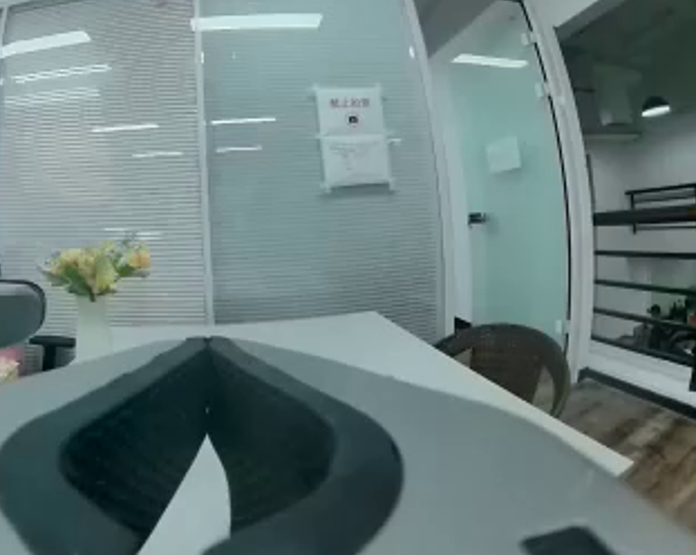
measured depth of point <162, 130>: 47 in
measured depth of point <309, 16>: 53 in
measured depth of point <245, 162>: 53 in
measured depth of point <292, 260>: 59 in
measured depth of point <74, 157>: 42 in
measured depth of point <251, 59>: 50 in
